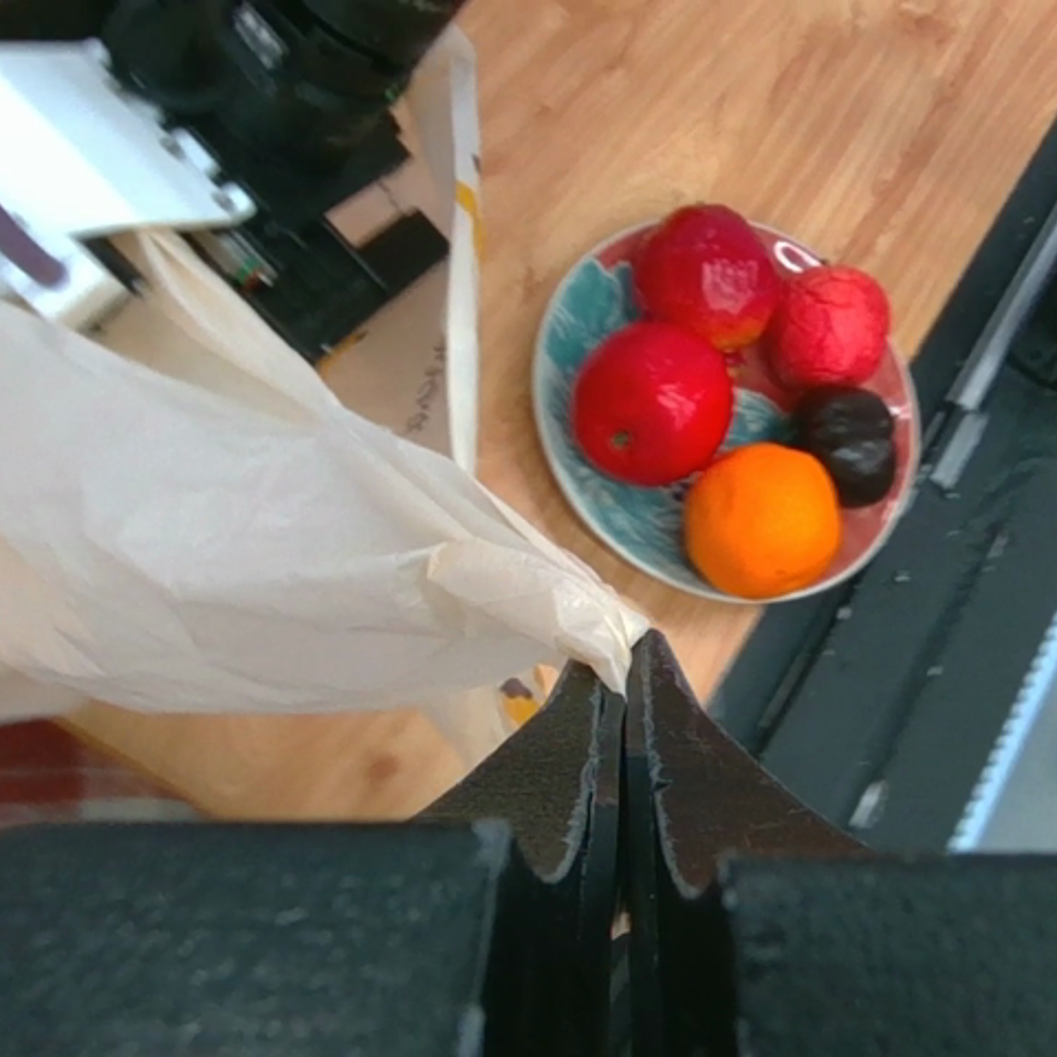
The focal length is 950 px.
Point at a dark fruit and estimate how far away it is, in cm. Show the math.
Location: (844, 417)
Endpoints: (817, 391), (889, 490)
Size in the image = sqrt((889 - 817)**2 + (490 - 391)**2) = 122 px
Physical size ~ 6.2 cm
Depth = focal length * physical size / size in the image = 950 * 6.2 / 122 = 48.3 cm
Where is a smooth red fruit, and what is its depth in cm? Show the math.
Location: (655, 395)
Endpoints: (615, 477), (687, 334)
Size in the image = sqrt((687 - 615)**2 + (477 - 334)**2) = 160 px
Physical size ~ 7.4 cm
Depth = focal length * physical size / size in the image = 950 * 7.4 / 160 = 43.9 cm
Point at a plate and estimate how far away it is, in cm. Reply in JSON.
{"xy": [635, 516], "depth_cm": 47.9}
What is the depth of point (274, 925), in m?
0.032
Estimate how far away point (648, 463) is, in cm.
44.4
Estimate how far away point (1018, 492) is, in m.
0.571
